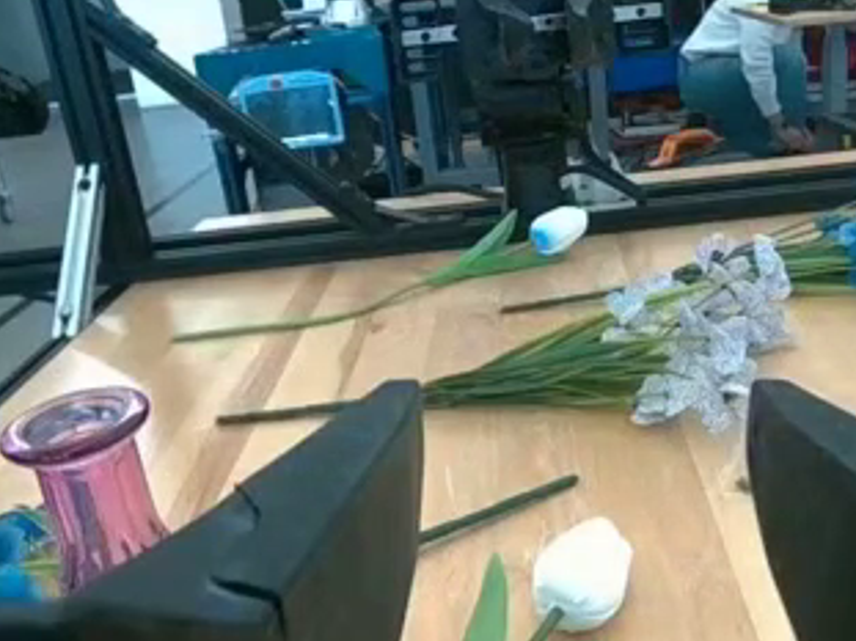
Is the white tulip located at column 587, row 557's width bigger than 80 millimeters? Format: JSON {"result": false}
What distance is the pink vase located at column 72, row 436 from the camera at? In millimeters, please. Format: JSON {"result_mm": 215}
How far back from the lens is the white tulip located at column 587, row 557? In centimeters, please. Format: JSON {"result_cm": 33.0}
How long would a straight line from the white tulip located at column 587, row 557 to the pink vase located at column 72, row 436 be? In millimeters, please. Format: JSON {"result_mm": 190}
